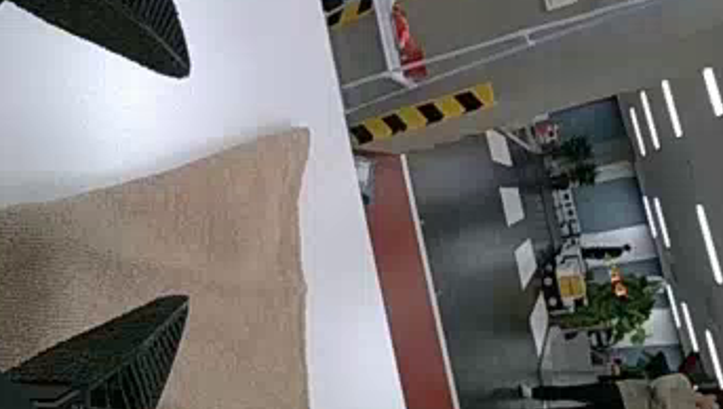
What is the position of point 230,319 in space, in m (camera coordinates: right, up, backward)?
(-0.101, -0.088, -0.356)

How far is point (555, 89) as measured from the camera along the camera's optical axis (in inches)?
82.11

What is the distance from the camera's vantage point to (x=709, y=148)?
5.933 m

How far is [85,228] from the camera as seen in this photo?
265mm

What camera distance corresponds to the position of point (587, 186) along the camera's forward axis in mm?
13887

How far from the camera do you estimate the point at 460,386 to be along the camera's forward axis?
10.774 feet

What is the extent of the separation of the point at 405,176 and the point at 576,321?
621.9cm

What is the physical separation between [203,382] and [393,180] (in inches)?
105.18

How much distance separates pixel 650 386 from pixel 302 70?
501.0cm

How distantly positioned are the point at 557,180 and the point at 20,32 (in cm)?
1530.4

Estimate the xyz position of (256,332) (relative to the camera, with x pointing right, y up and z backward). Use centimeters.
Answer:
(-8.5, -10.3, -37.4)

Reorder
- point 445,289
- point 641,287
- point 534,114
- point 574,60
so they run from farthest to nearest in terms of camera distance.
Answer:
1. point 641,287
2. point 445,289
3. point 534,114
4. point 574,60

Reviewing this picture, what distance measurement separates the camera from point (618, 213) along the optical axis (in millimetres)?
13534

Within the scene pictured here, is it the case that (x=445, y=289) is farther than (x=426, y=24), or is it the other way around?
(x=445, y=289)

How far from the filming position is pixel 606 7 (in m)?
1.636

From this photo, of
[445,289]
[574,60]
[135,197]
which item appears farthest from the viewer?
[445,289]

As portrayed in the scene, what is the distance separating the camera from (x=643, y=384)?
4.318 metres

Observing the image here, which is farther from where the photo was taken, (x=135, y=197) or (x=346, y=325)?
(x=346, y=325)

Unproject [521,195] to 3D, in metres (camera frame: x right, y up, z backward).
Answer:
(3.060, 0.186, -8.679)

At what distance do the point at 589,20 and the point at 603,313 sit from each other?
24.669ft

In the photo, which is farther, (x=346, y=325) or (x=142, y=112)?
(x=346, y=325)

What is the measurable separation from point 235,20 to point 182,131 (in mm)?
158

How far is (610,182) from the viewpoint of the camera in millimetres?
13605
